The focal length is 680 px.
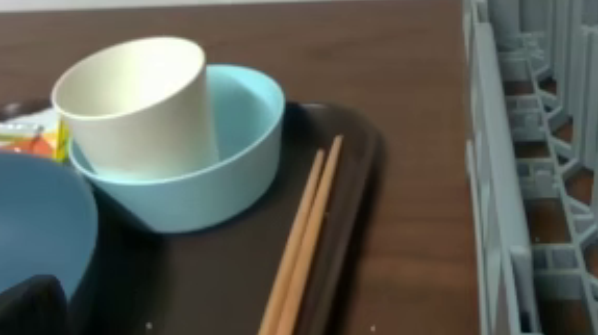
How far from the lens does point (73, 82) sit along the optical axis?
1.179 feet

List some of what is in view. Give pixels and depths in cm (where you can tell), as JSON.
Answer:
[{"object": "light-blue bowl", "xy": [232, 163], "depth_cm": 35.7}, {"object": "white cup", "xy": [138, 105]}]

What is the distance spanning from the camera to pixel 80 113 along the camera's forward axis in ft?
1.16

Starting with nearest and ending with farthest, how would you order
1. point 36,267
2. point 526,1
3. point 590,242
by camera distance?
1. point 590,242
2. point 36,267
3. point 526,1

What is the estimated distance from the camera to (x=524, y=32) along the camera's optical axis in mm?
475

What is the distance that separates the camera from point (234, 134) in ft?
1.38

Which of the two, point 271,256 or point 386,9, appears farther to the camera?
point 386,9

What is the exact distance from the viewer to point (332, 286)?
1.091 feet

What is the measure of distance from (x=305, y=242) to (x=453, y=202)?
0.08 meters

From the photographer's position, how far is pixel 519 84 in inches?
17.20

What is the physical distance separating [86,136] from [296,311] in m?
0.13

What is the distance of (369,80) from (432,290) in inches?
8.10

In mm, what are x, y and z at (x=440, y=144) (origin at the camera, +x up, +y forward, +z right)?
(14, 414, 88)

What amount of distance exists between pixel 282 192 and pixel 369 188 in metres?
0.05

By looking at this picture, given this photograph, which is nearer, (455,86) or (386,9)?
(455,86)

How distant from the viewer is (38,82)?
56.4cm

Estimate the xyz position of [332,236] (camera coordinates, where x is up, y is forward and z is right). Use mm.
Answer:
(-35, 362, 19)

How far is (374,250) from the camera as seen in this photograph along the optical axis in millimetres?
351
